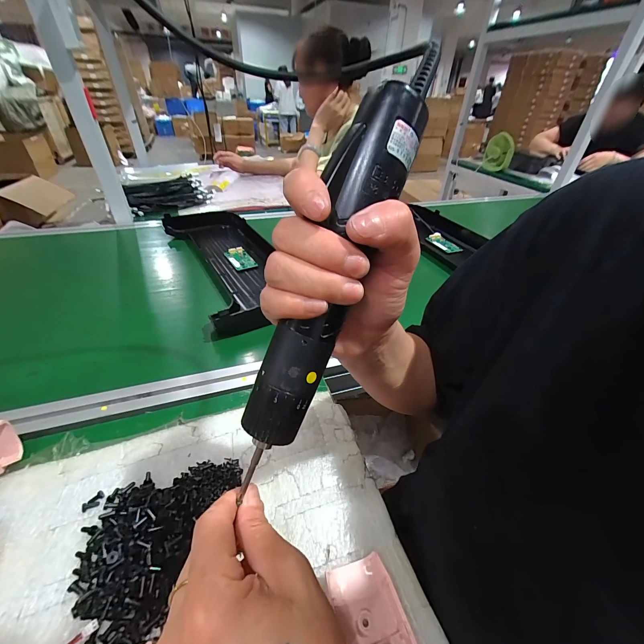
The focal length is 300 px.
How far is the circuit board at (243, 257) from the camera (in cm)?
67.2
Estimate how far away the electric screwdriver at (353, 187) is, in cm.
15.9
